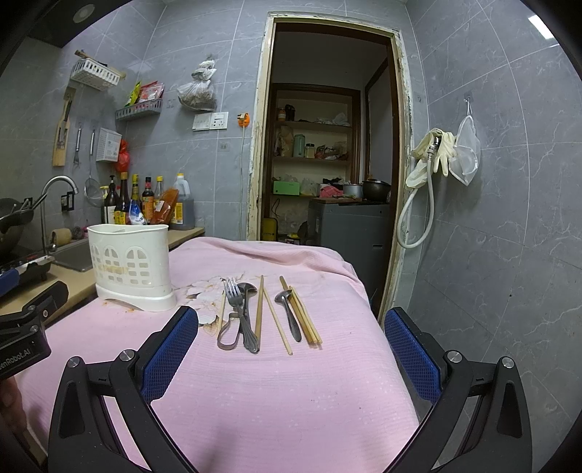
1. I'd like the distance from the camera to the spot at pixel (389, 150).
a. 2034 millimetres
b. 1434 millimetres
b
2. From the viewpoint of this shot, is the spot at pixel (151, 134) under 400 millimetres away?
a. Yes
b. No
b
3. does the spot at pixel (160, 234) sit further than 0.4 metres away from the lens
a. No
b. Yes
a
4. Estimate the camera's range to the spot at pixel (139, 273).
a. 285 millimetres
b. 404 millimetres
a
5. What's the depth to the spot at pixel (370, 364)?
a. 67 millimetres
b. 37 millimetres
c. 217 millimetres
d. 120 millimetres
c
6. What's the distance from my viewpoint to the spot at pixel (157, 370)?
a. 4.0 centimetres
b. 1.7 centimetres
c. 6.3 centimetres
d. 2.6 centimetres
c
